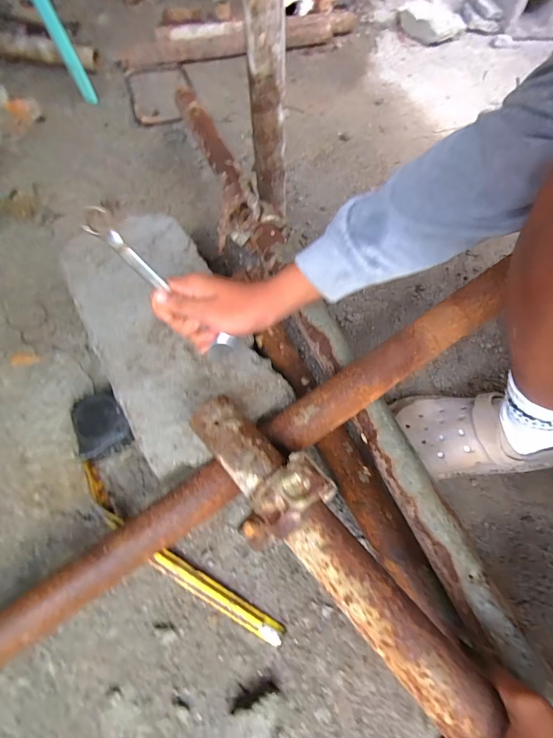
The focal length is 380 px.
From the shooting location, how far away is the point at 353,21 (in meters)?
1.16

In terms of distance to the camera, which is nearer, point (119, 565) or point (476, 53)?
point (119, 565)

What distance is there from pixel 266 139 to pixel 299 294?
308mm

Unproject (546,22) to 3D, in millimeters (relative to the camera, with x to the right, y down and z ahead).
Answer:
(801, -1027, 1129)

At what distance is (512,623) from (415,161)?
1.369 feet

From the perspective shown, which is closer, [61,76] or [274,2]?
[274,2]

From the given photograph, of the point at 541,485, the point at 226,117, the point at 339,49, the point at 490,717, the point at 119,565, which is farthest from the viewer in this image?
the point at 339,49

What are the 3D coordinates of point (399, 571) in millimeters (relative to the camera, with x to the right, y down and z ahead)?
(132, 218, 400)

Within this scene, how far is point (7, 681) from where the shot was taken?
41.7 centimetres

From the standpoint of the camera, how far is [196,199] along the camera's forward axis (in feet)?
2.59

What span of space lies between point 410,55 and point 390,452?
1.25 meters

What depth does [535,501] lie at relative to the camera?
504 mm

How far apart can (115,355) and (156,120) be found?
0.70 m

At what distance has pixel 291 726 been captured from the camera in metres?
0.39

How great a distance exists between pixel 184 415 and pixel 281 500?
17.0cm

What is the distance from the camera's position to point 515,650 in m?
0.32

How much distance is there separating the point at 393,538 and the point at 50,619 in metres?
0.36

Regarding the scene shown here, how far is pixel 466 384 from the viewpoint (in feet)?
1.90

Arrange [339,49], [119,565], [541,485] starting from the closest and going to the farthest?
1. [119,565]
2. [541,485]
3. [339,49]

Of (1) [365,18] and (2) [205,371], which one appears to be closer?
(2) [205,371]

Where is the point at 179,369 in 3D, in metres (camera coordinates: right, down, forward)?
(-0.118, 0.001, 0.461)

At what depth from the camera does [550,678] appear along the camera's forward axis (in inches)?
12.52

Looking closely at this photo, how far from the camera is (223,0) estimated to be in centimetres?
121.9
